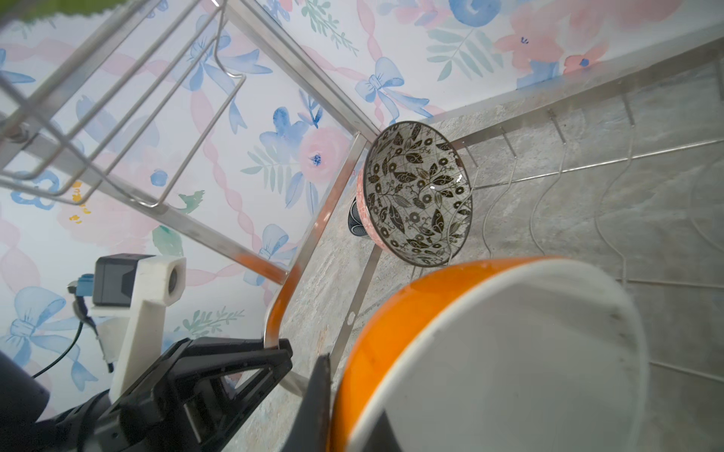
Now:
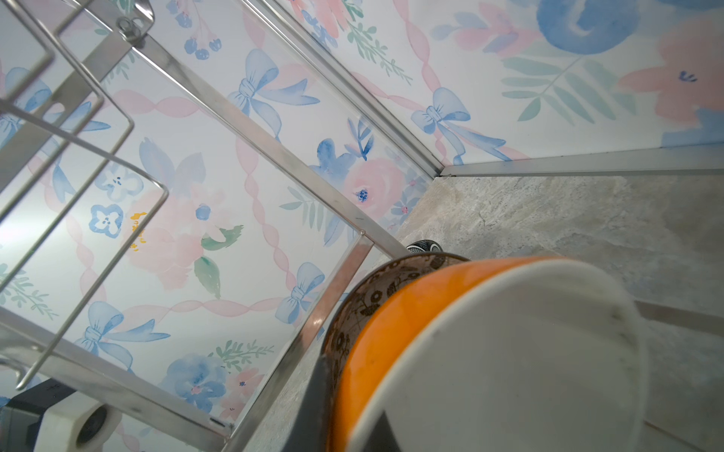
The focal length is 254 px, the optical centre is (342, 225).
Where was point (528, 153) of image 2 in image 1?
[444, 107]
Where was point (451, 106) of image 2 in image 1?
[390, 73]
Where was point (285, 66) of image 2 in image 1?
[237, 35]
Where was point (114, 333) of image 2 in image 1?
[53, 323]
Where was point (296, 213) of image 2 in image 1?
[257, 177]
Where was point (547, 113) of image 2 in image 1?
[455, 72]
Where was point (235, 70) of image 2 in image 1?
[185, 33]
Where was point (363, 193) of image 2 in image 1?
[317, 158]
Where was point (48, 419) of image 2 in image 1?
[142, 267]
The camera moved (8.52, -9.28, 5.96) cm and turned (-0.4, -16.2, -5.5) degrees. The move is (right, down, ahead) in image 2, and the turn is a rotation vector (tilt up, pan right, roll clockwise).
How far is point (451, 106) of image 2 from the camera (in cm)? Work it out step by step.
In image 1: (390, 73)
Lens distortion: small, but non-square pixels can throw off triangulation
Depth by eye ≈ 36.4 cm
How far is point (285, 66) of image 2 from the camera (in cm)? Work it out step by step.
In image 1: (237, 35)
Lens distortion: small, but non-square pixels can throw off triangulation
Depth by eye ≈ 49.9 cm
